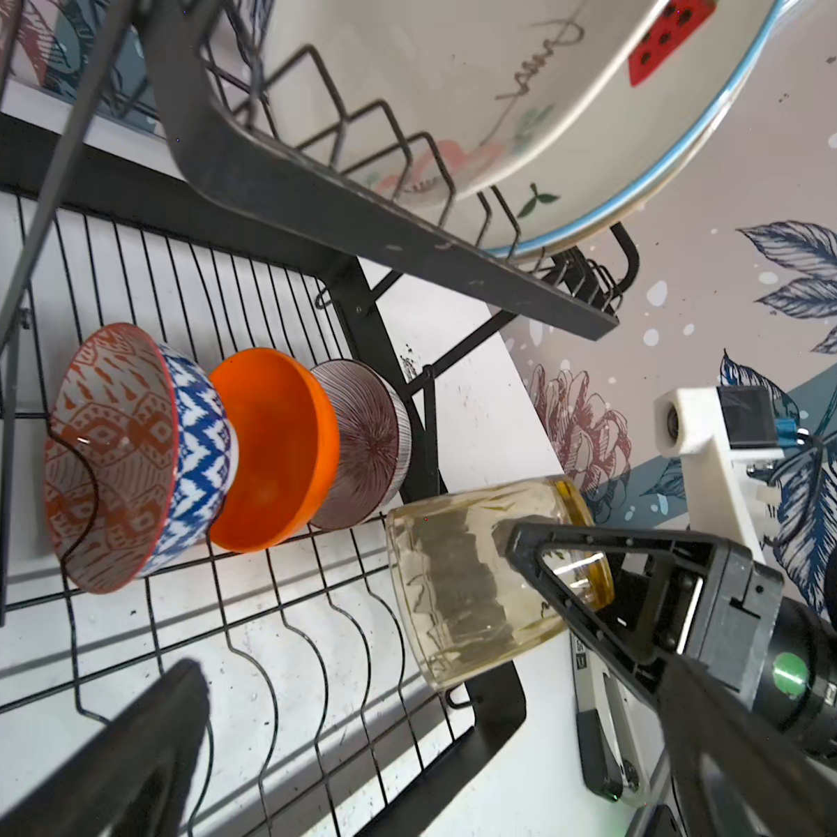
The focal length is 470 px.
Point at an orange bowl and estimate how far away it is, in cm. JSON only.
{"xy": [277, 408], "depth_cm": 29.3}
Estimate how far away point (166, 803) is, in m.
0.082
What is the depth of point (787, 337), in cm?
60.2
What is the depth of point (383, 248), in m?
0.140
